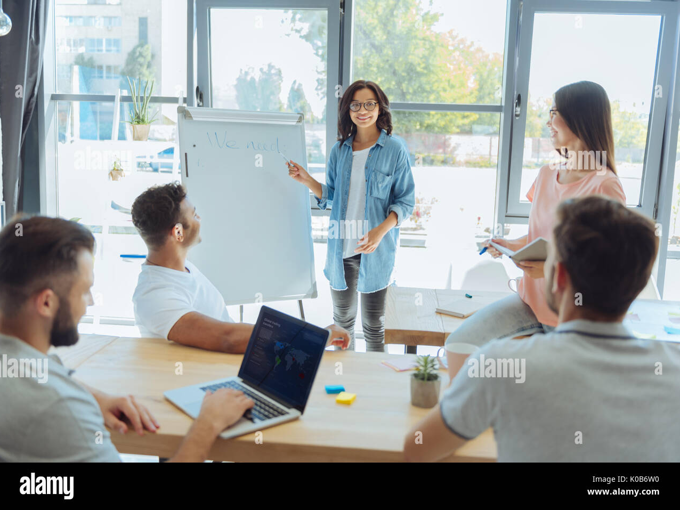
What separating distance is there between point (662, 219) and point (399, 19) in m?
2.13

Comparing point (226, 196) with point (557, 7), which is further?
point (557, 7)

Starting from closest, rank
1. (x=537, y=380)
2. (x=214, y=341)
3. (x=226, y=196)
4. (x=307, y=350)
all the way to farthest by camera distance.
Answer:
1. (x=537, y=380)
2. (x=307, y=350)
3. (x=214, y=341)
4. (x=226, y=196)

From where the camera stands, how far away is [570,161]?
1949 millimetres

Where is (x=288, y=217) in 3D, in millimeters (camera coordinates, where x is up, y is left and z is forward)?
(206, 283, 3056)

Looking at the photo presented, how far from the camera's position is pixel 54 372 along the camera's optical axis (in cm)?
106

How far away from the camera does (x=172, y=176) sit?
13.0ft

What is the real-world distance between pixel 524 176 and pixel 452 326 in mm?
1923

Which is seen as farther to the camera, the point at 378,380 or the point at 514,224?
the point at 514,224

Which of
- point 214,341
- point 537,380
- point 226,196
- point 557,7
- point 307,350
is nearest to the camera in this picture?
point 537,380

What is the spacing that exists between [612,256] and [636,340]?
158 mm

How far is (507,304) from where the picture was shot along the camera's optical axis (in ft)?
6.34

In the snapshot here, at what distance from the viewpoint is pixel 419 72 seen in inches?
146

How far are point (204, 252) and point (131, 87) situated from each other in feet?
5.53

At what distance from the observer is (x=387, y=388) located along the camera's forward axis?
1475 millimetres

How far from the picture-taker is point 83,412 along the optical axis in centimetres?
105

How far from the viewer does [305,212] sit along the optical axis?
10.2 ft

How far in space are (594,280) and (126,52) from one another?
12.6 feet

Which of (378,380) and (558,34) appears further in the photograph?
(558,34)

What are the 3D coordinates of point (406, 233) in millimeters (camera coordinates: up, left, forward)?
(154, -467, 3948)

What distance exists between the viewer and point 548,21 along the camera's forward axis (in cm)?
352

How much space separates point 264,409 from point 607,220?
0.85m

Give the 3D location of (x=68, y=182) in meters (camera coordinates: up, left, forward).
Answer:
(0.53, 2.00, 4.12)
